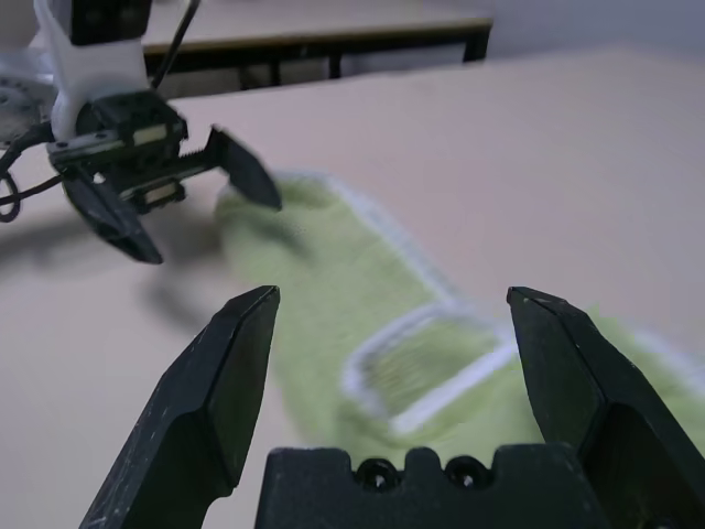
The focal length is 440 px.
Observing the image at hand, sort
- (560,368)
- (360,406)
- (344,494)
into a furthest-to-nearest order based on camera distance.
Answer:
(360,406), (560,368), (344,494)

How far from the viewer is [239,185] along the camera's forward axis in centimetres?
29.7

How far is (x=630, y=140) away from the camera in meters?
0.521

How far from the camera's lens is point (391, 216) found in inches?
14.08

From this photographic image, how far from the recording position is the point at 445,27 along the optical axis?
109.4 cm

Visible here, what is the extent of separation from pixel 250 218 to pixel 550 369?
27.0 cm

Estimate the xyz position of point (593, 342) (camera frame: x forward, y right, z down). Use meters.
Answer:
(0.089, 0.051, 0.015)

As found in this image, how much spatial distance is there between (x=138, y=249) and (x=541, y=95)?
0.648 metres

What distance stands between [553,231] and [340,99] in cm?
37.0

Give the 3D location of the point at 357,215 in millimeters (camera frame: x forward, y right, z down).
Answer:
(342, 9, -40)

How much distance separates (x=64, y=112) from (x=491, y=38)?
1.150m

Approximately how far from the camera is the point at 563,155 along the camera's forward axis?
477mm

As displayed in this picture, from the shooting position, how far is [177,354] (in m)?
0.236

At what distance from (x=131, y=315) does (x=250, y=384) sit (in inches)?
7.41

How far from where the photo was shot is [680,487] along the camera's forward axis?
64 millimetres

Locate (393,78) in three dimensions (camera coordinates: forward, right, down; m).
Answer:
(0.702, 0.077, -0.305)

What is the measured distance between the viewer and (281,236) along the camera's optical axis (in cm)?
31.5

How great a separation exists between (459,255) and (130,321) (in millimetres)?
223

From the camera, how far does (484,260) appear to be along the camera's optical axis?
0.314 m

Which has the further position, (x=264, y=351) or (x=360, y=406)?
(x=360, y=406)

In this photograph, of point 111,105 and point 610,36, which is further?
point 610,36

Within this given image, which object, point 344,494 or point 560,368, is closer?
point 344,494

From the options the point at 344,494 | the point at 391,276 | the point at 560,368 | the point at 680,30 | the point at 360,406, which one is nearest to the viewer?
the point at 344,494
